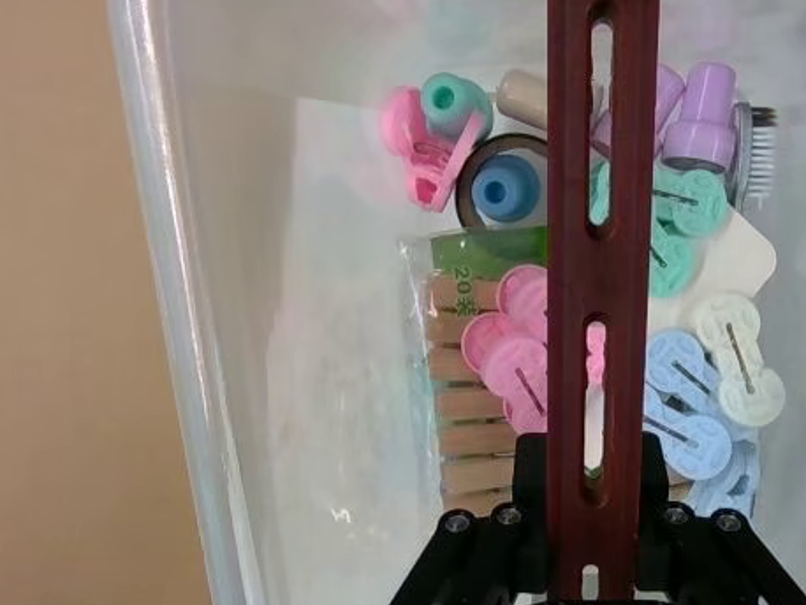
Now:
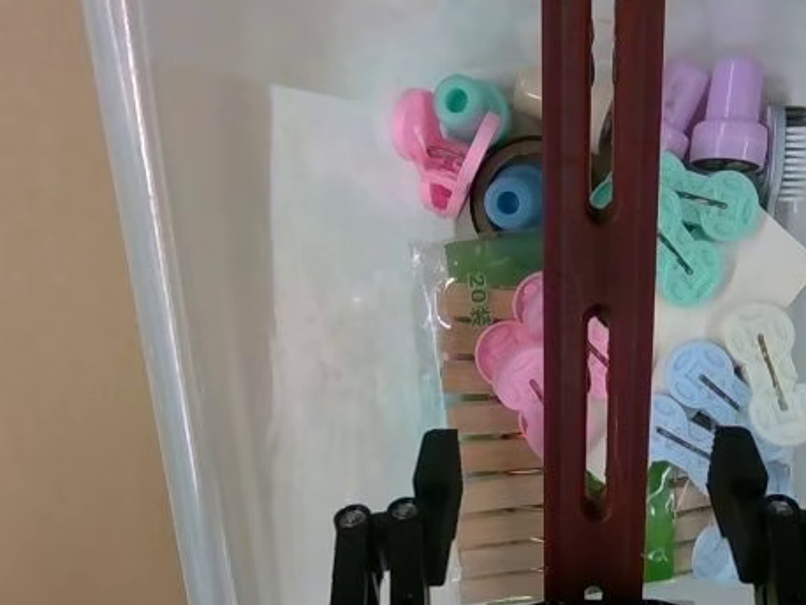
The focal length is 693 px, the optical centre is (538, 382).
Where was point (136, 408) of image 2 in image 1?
[123, 411]
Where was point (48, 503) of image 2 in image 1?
[20, 497]
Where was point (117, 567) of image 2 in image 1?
[83, 561]
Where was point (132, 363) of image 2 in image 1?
[125, 369]
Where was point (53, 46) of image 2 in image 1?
[88, 82]
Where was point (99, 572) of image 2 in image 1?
[64, 565]
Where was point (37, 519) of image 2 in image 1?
[7, 512]
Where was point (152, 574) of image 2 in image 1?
[118, 569]
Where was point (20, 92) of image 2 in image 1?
[49, 118]
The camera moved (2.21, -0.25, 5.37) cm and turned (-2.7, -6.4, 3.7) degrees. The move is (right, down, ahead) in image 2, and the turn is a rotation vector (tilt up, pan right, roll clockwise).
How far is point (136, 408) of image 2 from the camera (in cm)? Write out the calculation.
In image 1: (123, 411)
Lens distortion: small
Corrected for the turn = (123, 411) rotated by (2.7, 6.4, -3.7) degrees = (224, 400)
Disparity in x = 224 − 136 = 88 px
Pixels from centre = 224 − 538 = -314 px
Depth = (focal length × move right − pixels from centre × move ahead) ÷ disparity = (693 × 2.21 − (-314) × 5.37) ÷ 88 = (1531.53 − (-1686.18)) ÷ 88 = 3217.71 ÷ 88 = 36.6 cm
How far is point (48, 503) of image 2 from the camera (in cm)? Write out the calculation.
In image 1: (20, 497)
Lens distortion: small
Corrected for the turn = (20, 497) rotated by (2.7, 6.4, -3.7) degrees = (142, 485)
Disparity in x = 142 − 48 = 94 px
Pixels from centre = 142 − 538 = -396 px
Depth = (focal length × move right − pixels from centre × move ahead) ÷ disparity = (693 × 2.21 − (-396) × 5.37) ÷ 94 = (1531.53 − (-2126.52)) ÷ 94 = 3658.05 ÷ 94 = 38.9 cm
